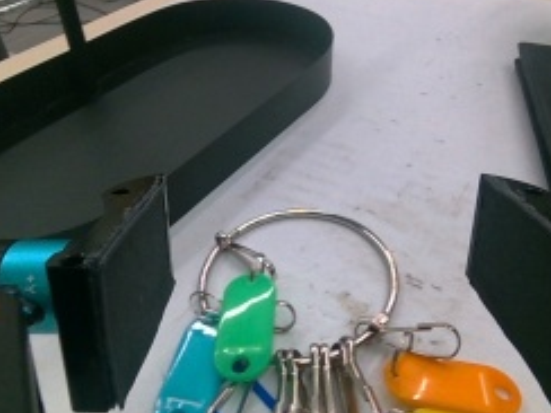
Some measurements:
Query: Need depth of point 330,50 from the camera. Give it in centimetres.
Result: Its depth is about 32.6 centimetres.
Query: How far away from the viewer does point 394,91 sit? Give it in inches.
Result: About 13.3 inches from the camera.
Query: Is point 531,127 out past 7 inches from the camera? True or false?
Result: true
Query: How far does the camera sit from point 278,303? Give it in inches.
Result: Roughly 8.3 inches from the viewpoint.
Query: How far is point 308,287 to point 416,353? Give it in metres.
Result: I get 0.054 metres.
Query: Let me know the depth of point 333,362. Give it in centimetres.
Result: It's 18.3 centimetres away.
